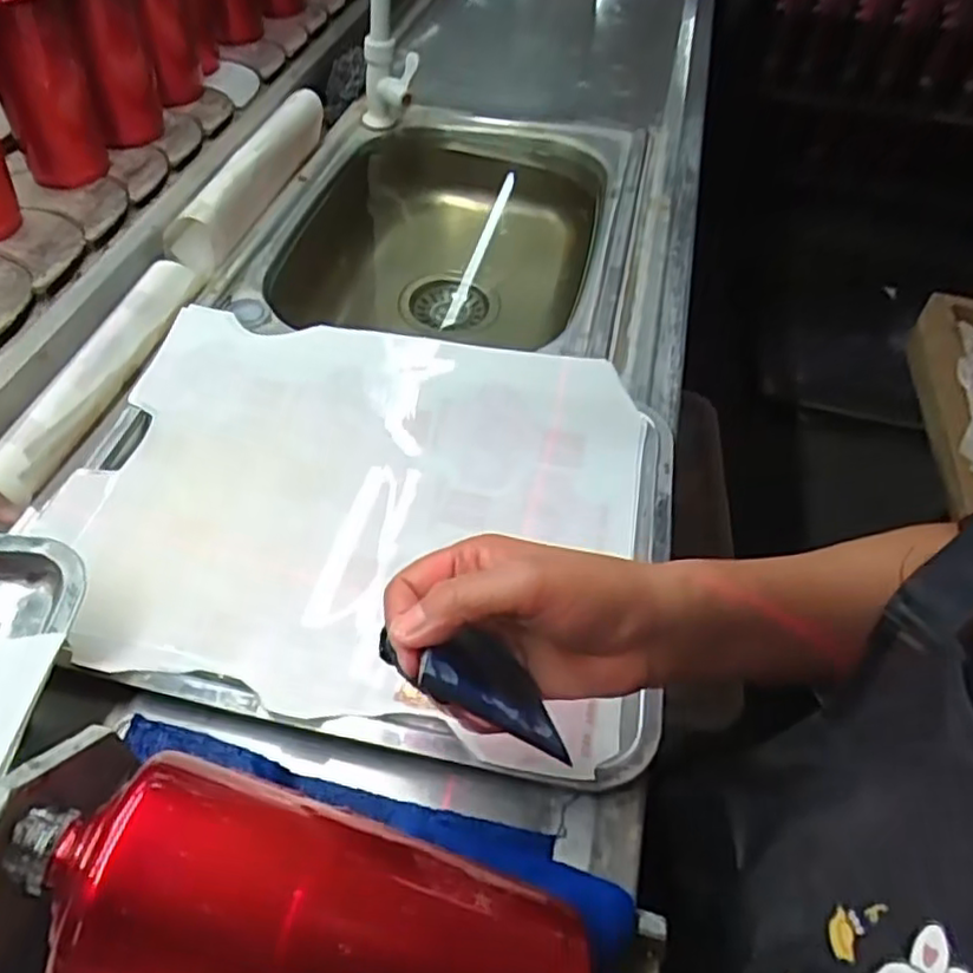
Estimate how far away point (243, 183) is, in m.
0.730
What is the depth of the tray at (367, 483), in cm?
48.9
